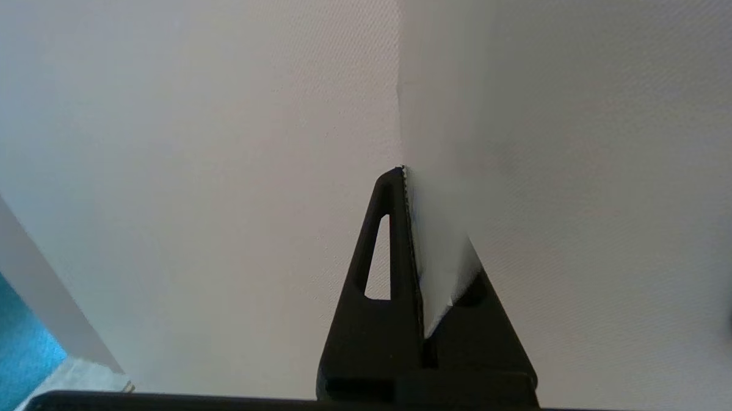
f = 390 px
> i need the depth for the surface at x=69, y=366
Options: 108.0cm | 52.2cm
108.0cm
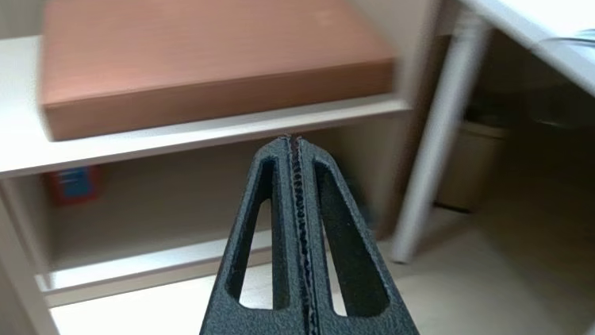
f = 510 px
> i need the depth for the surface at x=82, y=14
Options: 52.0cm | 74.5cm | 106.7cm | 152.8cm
106.7cm
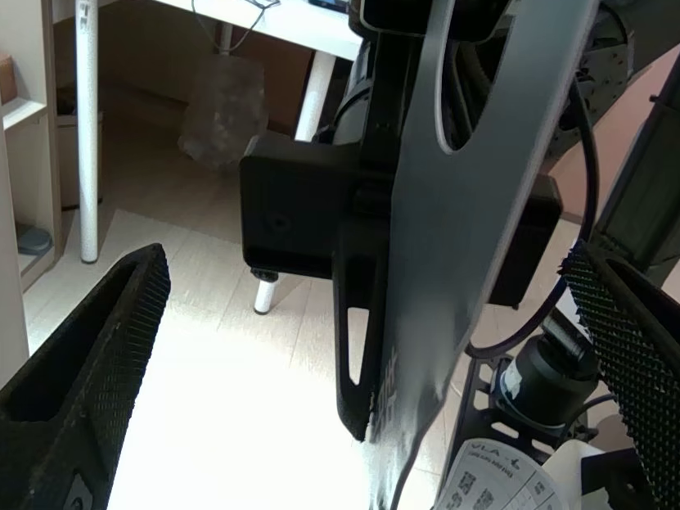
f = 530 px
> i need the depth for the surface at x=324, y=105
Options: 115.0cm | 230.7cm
115.0cm
